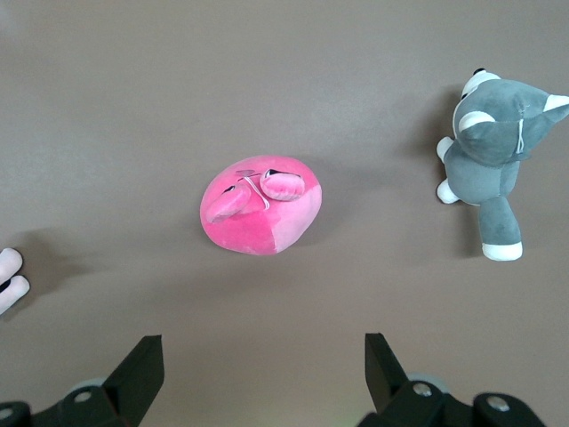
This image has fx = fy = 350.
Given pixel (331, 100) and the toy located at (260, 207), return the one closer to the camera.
The nearer one is the toy located at (260, 207).
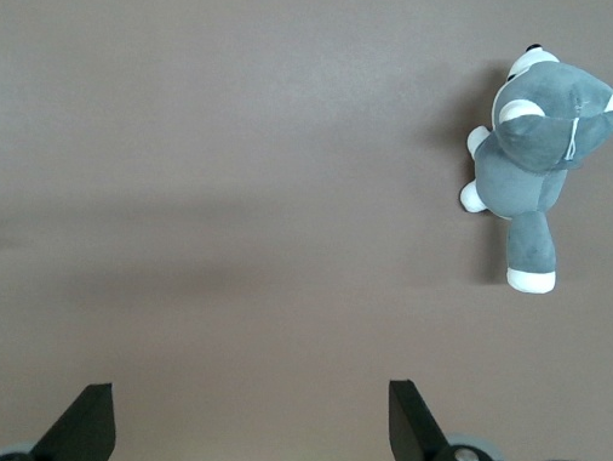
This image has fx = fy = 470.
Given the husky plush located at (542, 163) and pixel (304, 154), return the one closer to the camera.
The nearer one is the husky plush located at (542, 163).
